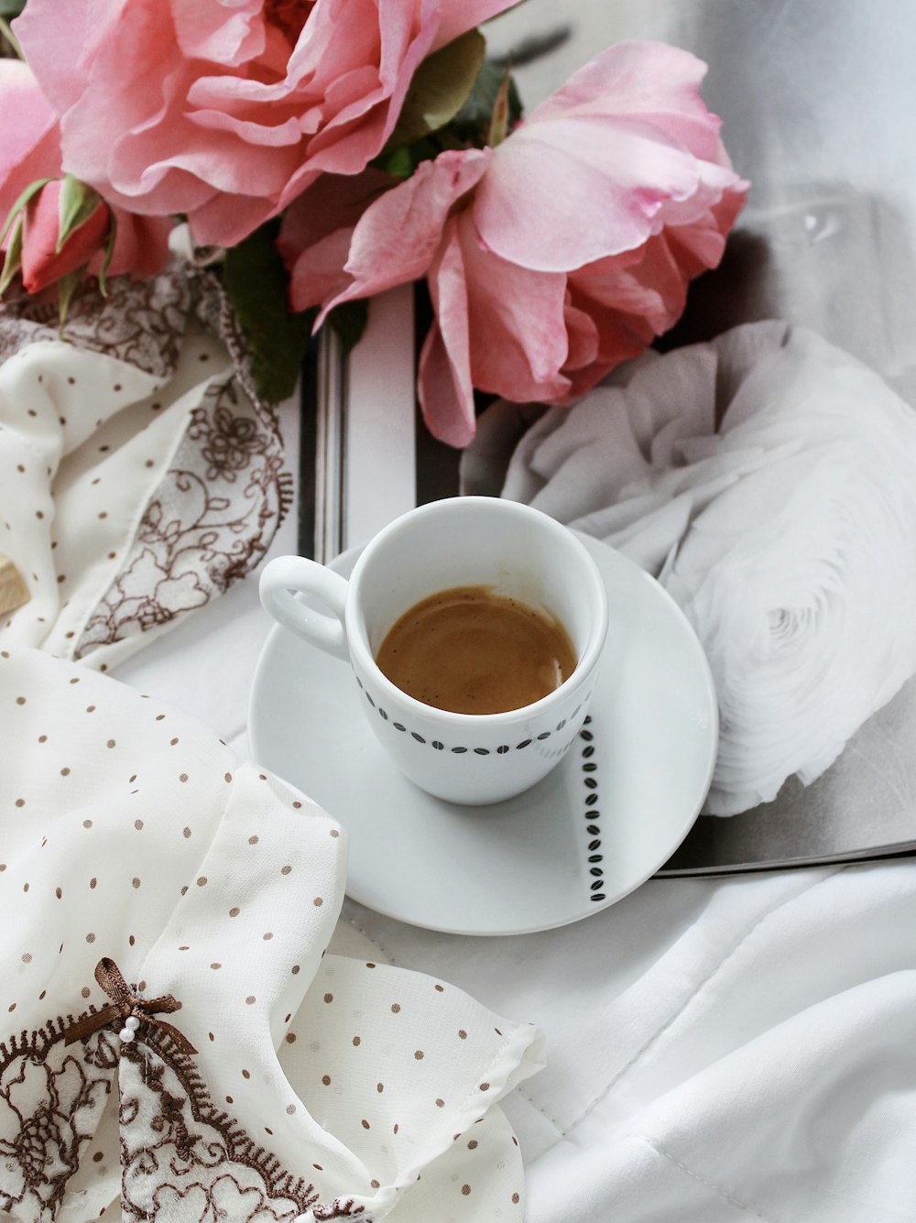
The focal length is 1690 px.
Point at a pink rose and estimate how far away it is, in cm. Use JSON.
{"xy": [547, 237], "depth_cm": 43.4}
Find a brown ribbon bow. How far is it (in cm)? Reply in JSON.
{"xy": [126, 1008], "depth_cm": 39.2}
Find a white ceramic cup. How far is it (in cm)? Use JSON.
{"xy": [431, 570], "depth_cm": 43.4}
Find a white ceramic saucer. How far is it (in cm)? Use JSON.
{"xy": [528, 829], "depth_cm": 42.6}
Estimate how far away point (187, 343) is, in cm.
50.7
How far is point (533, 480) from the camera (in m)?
0.485
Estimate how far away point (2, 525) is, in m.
0.463
